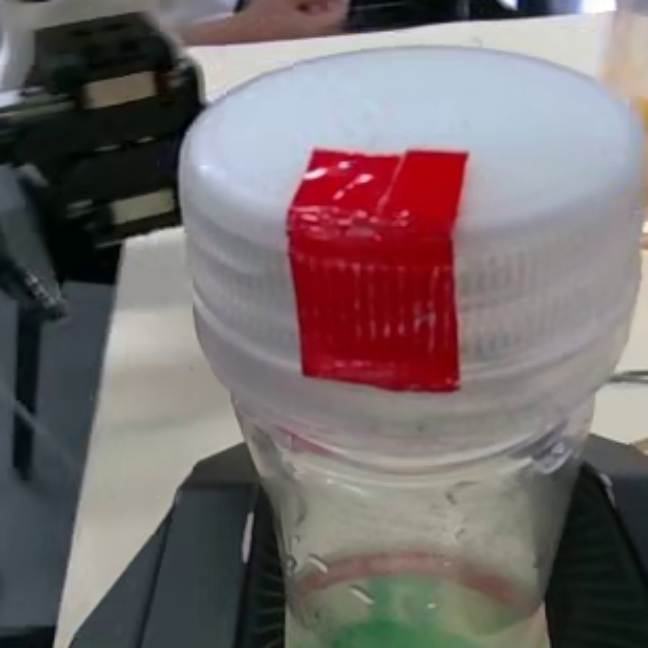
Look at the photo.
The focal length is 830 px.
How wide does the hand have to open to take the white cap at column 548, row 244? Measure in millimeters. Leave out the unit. 35
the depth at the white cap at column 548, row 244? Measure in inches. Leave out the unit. 2
